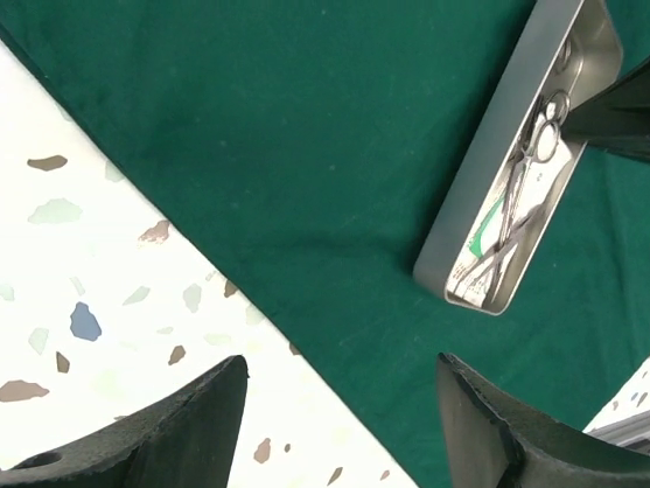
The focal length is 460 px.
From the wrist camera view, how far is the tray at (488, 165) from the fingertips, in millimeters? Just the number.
188
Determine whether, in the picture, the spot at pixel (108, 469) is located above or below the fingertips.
below
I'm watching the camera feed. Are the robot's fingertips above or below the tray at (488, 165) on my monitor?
below
